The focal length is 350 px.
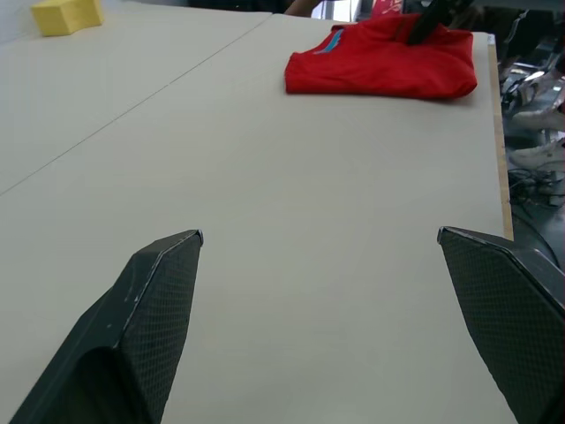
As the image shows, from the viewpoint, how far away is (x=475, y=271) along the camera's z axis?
82 millimetres

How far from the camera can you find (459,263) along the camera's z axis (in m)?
0.09

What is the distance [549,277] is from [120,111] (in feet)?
1.40

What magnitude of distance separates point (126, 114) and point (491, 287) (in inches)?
16.04

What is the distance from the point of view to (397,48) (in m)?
0.47

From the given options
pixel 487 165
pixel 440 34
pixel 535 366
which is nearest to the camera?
pixel 535 366

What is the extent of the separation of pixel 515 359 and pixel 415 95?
1.252ft

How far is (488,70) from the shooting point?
0.47 metres

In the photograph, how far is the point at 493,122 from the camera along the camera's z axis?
36.2 centimetres

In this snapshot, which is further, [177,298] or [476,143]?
[476,143]

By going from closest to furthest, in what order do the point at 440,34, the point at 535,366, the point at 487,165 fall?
1. the point at 535,366
2. the point at 487,165
3. the point at 440,34

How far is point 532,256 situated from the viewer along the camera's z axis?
7.0 centimetres

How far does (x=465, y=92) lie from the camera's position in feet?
1.27

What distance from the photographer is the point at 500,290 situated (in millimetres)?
72

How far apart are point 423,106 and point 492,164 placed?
11.4 centimetres

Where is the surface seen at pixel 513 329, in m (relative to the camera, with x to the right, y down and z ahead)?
(0.046, 0.024, 0.068)

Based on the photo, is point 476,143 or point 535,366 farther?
point 476,143

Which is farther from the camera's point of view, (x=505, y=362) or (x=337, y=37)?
(x=337, y=37)

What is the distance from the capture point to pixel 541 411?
6.1 cm

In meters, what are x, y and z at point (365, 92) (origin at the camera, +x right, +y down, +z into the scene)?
(0.096, -0.139, 0.406)

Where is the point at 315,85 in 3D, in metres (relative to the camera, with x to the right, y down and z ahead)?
(0.039, -0.150, 0.413)

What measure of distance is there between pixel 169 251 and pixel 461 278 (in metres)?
0.07

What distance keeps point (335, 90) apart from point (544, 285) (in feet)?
1.26
